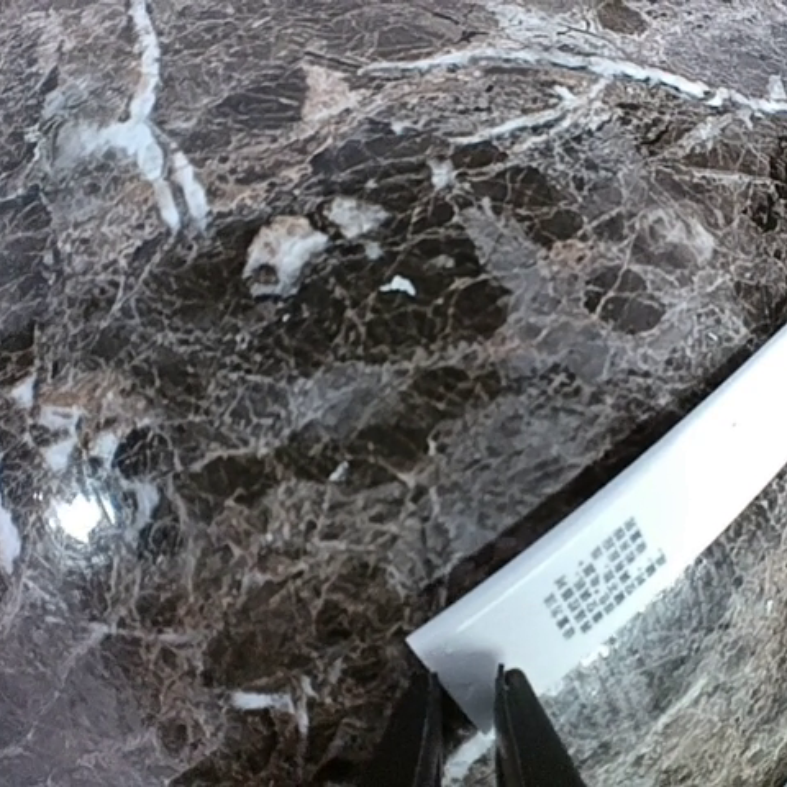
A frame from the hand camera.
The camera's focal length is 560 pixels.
**remaining gripper advance to the white cover strip located at [551, 607]? Measure in millimetres. A rough figure will do. Digits only.**
11

**If the gripper were to line up with the white cover strip located at [551, 607], would it shift left or right?**
right

